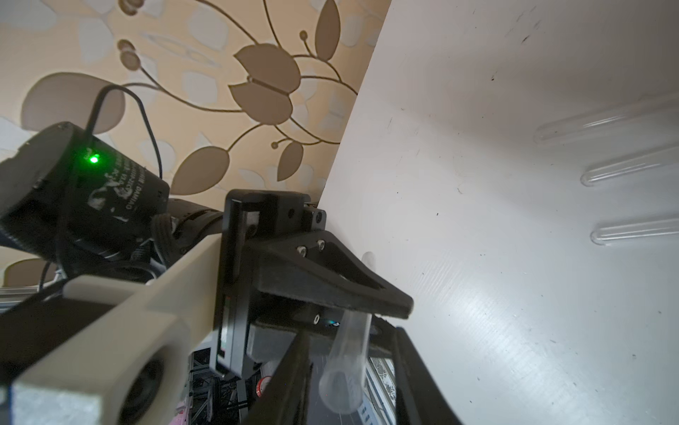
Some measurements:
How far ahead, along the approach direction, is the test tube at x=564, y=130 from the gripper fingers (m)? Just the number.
0.173
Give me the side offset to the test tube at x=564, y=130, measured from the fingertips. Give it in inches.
8.2 to the right
